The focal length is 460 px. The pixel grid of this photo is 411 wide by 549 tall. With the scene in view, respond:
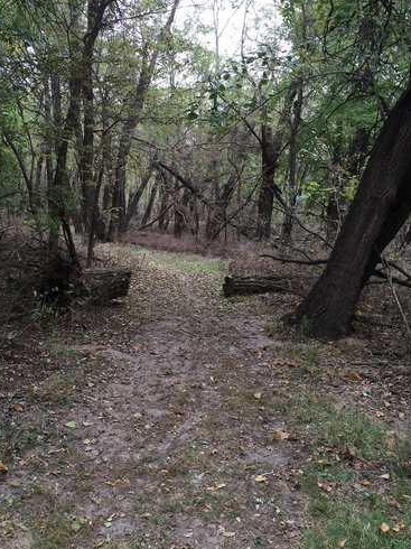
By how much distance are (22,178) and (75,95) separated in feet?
5.33

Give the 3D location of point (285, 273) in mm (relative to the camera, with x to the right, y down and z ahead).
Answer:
(1678, -17, 9815)

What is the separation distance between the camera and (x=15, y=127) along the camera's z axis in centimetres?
680

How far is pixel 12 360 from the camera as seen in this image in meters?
5.68

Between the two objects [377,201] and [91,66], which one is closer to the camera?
[377,201]

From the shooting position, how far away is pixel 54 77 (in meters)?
7.24

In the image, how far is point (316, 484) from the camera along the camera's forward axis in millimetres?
3759

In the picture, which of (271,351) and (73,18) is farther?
(73,18)

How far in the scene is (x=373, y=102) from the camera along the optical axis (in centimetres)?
1029

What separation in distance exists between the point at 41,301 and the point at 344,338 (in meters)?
4.71

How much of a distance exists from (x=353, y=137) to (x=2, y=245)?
10.4 metres

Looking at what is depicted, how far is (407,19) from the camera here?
6.56m

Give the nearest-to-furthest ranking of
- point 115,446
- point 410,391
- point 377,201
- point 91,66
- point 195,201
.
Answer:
point 115,446, point 410,391, point 377,201, point 91,66, point 195,201

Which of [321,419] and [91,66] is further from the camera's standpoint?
[91,66]

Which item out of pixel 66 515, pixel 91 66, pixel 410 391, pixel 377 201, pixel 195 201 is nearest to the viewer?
pixel 66 515

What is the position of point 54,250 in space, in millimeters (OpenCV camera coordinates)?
(-2499, -401, 7643)

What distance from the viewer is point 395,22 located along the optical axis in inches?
254

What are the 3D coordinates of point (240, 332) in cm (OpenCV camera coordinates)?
(56, 93, 755)

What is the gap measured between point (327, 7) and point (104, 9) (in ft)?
13.6

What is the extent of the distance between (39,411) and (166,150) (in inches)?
306

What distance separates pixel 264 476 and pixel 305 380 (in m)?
1.95

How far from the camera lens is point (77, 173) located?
32.4 ft

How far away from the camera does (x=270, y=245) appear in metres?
13.5
